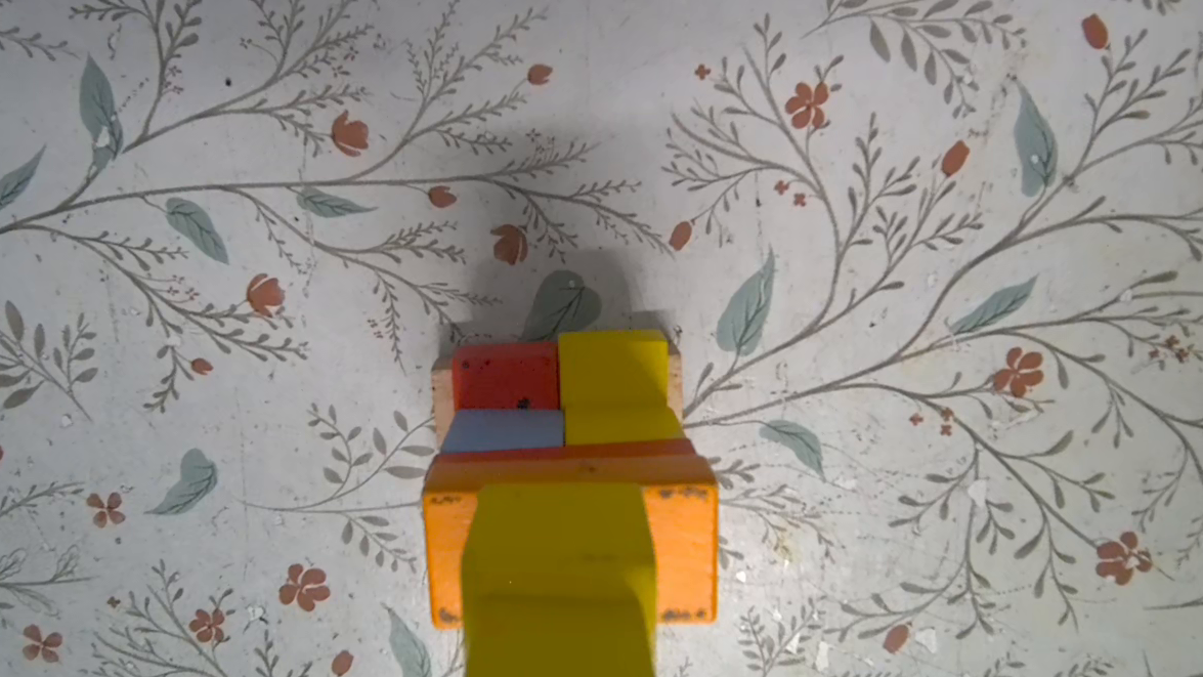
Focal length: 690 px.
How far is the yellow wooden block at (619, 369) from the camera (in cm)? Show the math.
Actual size ~ 2.9 cm
Endpoints: (560, 372), (668, 368)
Size in the image = sqrt((668 - 560)**2 + (372 - 368)**2) = 108 px
Distance = focal length * actual size / size in the image = 690 * 2.9 / 108 = 18.5 cm
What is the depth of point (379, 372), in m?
0.22
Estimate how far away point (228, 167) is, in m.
0.21
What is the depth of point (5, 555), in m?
0.23
